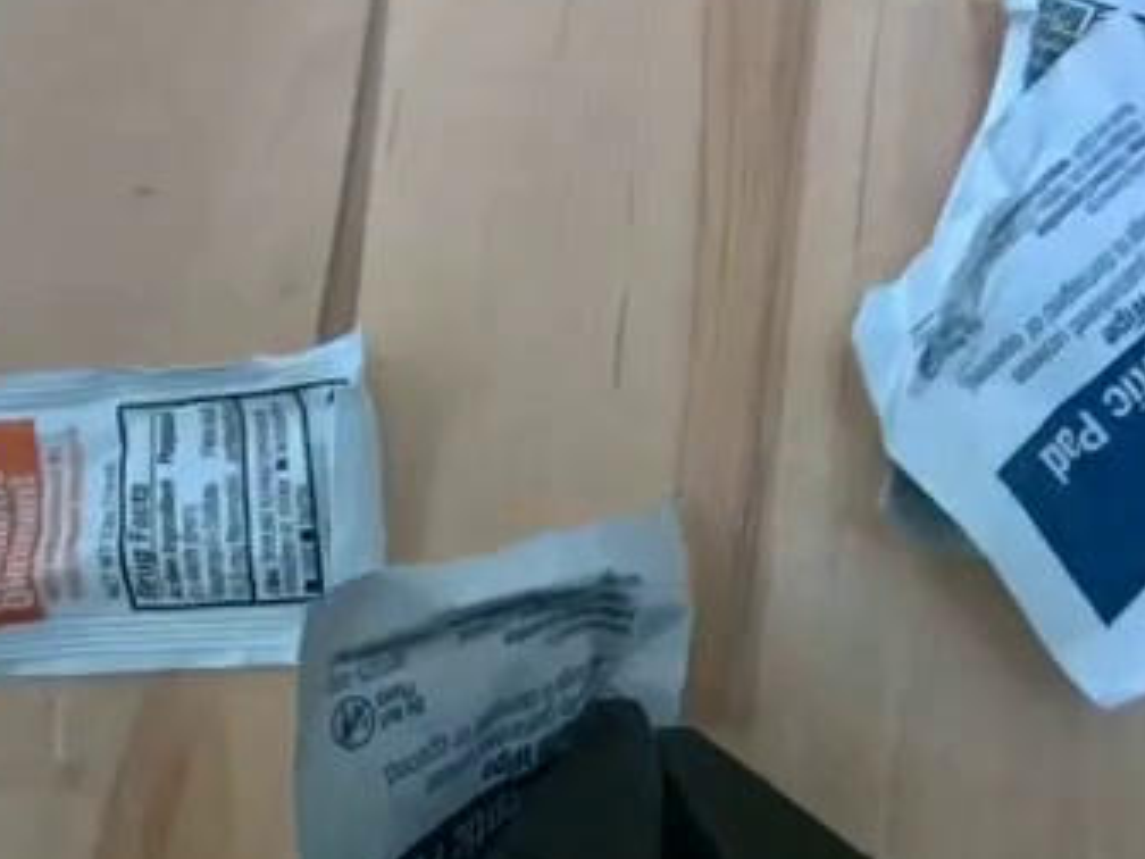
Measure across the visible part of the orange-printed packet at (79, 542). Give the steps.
Actual size ≈ 3.1 cm
Opposite edges: (61, 372), (94, 674)
Apparent size = √((94 - 61)² + (674 - 372)²) = 304 px
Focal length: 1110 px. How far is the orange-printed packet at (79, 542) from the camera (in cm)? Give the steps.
Depth = focal length × actual size / apparent size = 1110 × 3.1 / 304 = 11.3 cm
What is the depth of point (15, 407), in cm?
11.0
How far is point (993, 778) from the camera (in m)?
0.117
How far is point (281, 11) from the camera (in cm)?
11.0
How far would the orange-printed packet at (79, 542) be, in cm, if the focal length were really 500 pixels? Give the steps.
Depth = focal length × actual size / apparent size = 500 × 3.1 / 304 = 5.1 cm
